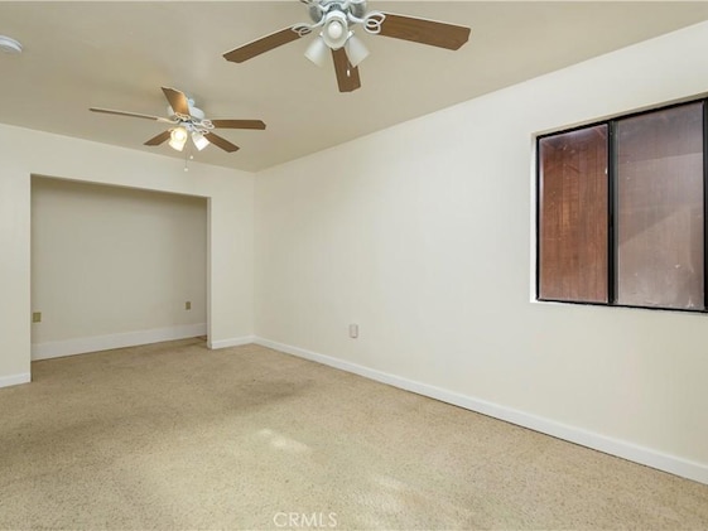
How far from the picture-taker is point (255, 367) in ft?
13.1

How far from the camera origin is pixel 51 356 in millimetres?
4322

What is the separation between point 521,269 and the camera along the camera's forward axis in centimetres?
273

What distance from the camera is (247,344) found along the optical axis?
16.6 ft

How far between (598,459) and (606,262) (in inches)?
47.8

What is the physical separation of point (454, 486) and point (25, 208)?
4.36 metres

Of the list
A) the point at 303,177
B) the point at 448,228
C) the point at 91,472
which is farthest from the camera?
the point at 303,177

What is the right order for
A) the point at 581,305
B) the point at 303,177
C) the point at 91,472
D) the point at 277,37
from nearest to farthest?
the point at 277,37 < the point at 91,472 < the point at 581,305 < the point at 303,177

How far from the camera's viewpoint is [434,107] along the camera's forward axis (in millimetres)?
3107

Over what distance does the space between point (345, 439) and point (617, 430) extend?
5.53 ft

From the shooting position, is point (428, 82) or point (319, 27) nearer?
point (319, 27)

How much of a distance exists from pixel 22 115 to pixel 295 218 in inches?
108

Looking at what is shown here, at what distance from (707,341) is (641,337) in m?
0.27

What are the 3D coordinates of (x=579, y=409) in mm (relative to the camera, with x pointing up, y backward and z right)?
(-941, -2474, 1469)

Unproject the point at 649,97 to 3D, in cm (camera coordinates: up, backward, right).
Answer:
(99, -226, 174)

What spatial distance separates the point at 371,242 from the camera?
3707 millimetres

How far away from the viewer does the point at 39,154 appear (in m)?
3.46

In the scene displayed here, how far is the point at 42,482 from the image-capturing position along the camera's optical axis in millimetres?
1865

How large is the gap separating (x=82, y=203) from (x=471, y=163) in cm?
476

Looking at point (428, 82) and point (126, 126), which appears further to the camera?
point (126, 126)

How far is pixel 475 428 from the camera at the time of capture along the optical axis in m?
2.65

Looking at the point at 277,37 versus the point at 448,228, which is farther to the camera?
the point at 448,228

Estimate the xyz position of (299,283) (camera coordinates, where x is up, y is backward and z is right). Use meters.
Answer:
(-0.22, -4.50, -0.68)
